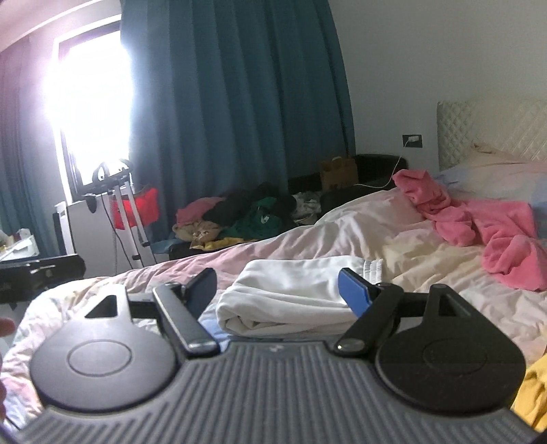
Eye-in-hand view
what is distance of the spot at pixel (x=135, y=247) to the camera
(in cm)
121.2
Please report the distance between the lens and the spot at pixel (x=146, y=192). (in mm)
1310
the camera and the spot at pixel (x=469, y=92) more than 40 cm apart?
Yes
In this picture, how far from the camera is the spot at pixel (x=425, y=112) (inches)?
48.5
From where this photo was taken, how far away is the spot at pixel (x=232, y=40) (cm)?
156.2
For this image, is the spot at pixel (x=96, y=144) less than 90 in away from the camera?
Yes
